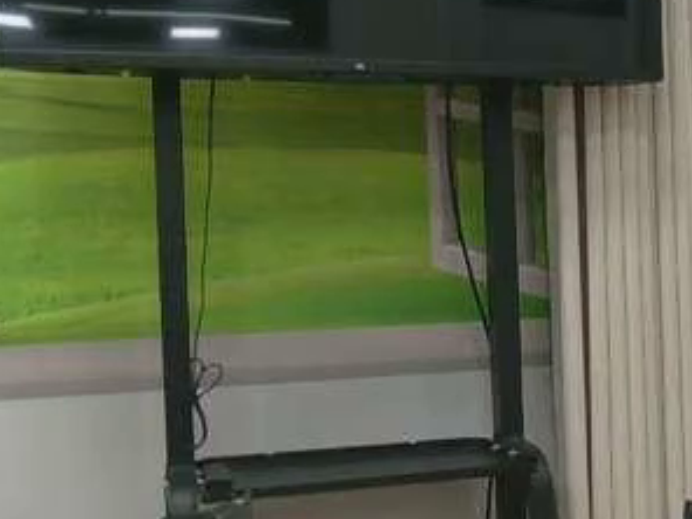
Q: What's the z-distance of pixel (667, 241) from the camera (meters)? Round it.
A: 1.49 meters
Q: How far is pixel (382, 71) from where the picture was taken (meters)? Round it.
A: 1.30 meters
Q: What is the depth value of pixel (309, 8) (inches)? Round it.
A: 51 inches
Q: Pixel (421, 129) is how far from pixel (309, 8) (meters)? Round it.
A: 0.35 meters
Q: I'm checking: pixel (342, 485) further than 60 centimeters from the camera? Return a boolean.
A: true
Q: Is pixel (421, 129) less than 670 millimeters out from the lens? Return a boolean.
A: false
